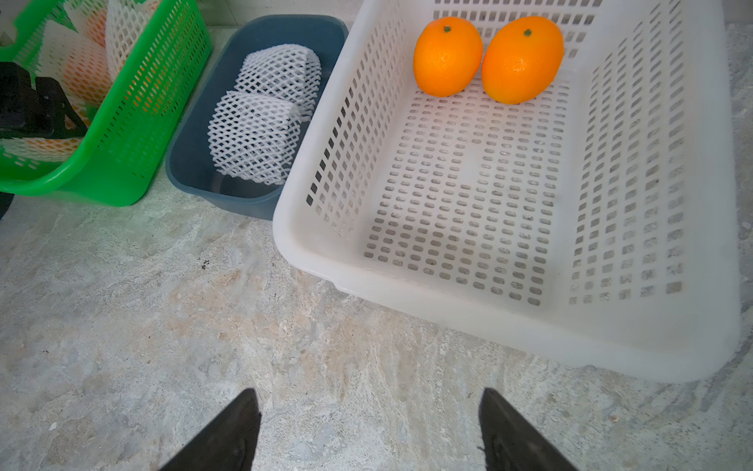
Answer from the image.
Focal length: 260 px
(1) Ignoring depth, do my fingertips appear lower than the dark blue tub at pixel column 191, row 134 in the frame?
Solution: yes
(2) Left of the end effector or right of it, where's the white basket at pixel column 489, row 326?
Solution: right
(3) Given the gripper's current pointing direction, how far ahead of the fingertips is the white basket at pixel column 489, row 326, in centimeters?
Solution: 5.2 centimeters
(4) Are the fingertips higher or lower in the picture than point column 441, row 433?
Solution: higher
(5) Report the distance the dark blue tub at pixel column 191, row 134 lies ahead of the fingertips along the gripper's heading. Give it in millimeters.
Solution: 265 millimeters
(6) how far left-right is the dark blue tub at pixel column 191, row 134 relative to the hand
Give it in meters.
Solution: 0.204 meters to the left
